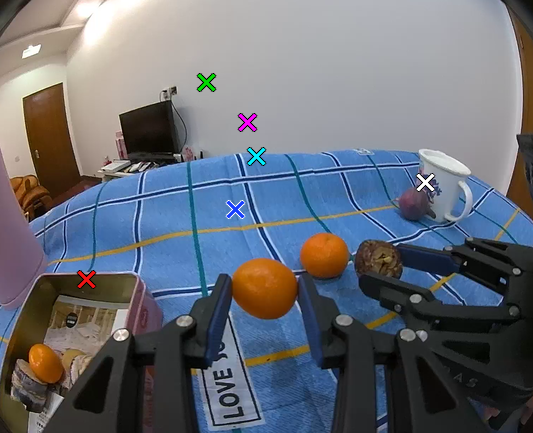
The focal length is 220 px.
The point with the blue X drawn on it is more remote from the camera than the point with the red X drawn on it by 0.138m.
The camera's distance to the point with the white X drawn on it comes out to 0.266m.
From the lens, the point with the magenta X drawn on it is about 1.322m away.
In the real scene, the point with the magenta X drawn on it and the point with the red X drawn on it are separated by 1.360m, point to point.
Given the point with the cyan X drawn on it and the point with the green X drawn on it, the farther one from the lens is the point with the green X drawn on it.
